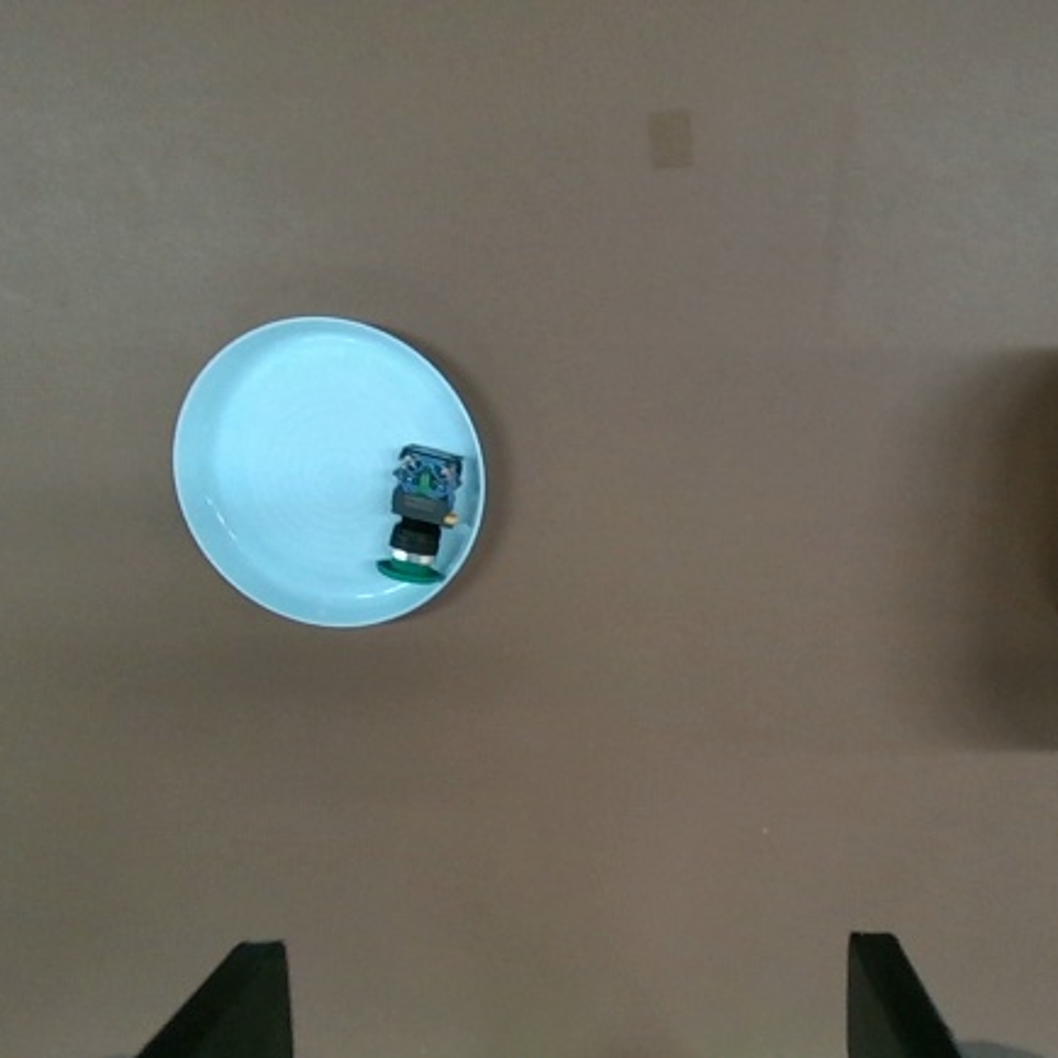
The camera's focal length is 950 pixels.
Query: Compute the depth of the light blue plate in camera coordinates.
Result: 56.0 centimeters
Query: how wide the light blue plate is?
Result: 18.1 centimeters
